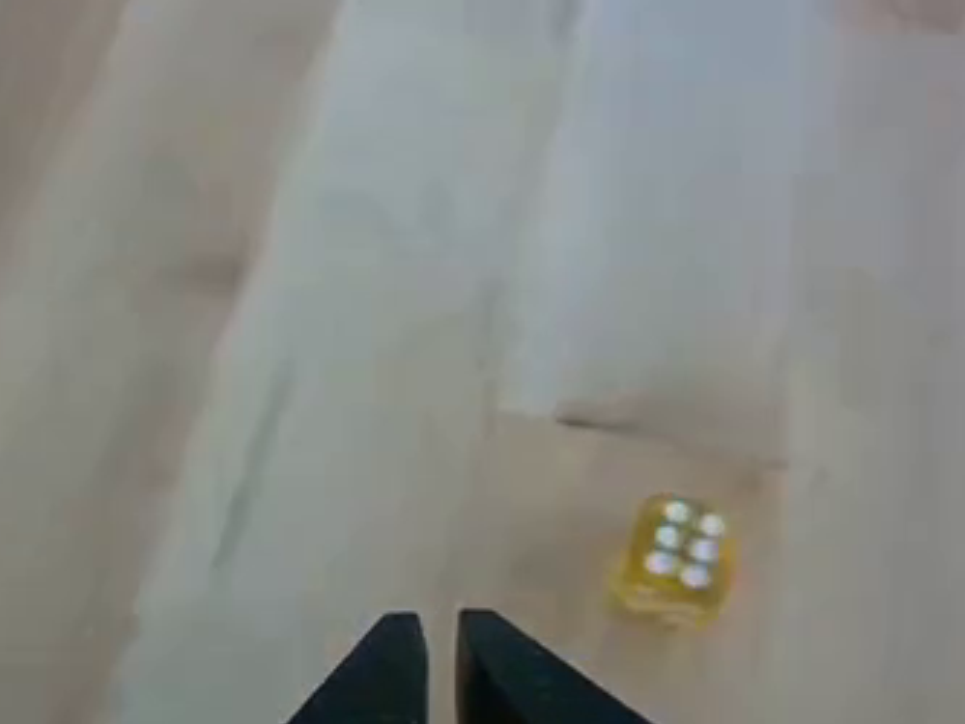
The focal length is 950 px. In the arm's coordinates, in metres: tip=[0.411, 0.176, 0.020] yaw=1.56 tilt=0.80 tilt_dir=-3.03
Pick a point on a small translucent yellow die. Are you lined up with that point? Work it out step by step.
Small translucent yellow die: at (679, 554)
Going straight down, the gripper lands at: (464, 714)
Gap right in the picture ≈ 0.031 m
Gap up in the picture ≈ 0.018 m
Picture right, in the arm's axes = (cos(yaw), sin(yaw)) = (cos(1.56), sin(1.56)) = (0.011, 1.000)
Picture up, in the arm's axes = (-sin(yaw), cos(yaw)) = (-1.000, 0.011)
Move = gap right × picture right + gap up × picture up = 0.031 × (0.011, 1.000) + 0.018 × (-1.000, 0.011) = (-0.018, 0.031) m
New position = tip + move = (0.411, 0.176) + (-0.018, 0.031) = (0.393, 0.207) m
Length of the move = √((-0.018)² + 0.031²) = 0.036 m
Lined up (within 0.02 m)? 0.036 ≥ 0.02, so no
